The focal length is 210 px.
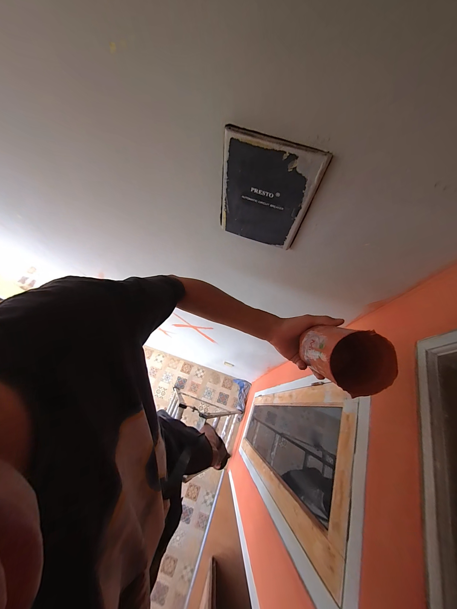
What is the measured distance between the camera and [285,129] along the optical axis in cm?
31.7

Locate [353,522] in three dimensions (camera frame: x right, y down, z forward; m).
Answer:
(0.232, 0.404, 0.392)

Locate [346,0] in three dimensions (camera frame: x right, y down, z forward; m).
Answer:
(0.108, -0.277, 0.192)

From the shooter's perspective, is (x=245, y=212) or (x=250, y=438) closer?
(x=245, y=212)

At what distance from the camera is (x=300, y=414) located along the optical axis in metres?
2.011

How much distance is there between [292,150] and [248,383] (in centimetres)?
221.4

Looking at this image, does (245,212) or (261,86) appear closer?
(261,86)

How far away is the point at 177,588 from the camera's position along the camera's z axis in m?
1.547

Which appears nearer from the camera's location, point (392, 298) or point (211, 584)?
point (392, 298)

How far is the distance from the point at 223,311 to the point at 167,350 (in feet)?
6.323

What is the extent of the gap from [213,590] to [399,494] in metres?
2.009

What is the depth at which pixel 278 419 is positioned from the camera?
2060 mm

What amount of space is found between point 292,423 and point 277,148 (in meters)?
2.243

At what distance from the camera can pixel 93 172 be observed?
37.6cm

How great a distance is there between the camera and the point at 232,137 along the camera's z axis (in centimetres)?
29.1

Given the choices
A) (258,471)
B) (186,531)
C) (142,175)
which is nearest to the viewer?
(142,175)

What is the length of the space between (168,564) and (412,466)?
2.370m

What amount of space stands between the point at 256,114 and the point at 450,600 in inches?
24.84

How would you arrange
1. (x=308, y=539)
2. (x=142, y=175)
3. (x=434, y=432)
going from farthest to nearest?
(x=308, y=539) > (x=142, y=175) > (x=434, y=432)

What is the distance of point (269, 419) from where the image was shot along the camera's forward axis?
209.1cm

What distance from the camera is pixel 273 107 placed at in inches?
11.36

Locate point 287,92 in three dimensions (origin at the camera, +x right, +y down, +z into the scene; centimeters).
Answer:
(7.6, -27.3, 27.2)

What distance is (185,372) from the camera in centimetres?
229.0
